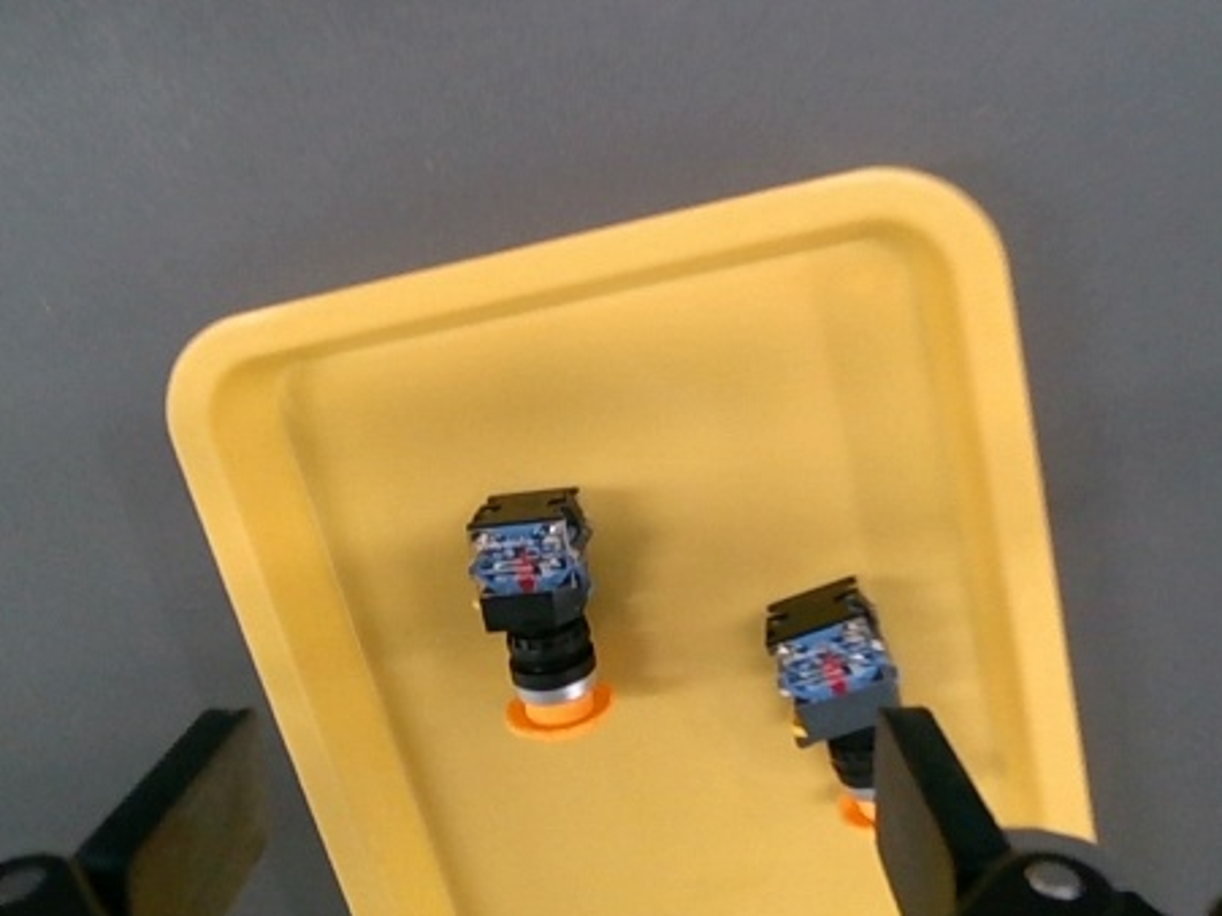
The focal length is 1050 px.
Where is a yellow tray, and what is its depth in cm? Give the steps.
Location: (776, 383)
Edge pixels: (279, 720), (1045, 546)
Size in pixels = sqrt((1045 - 279)^2 + (720 - 546)^2) = 786 px
Real size ≈ 26.4 cm
Depth = focal length * real size / size in pixels = 1050 * 26.4 / 786 = 35.3 cm
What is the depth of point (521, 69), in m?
0.327
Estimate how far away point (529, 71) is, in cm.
32.7
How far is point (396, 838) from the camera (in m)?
0.395
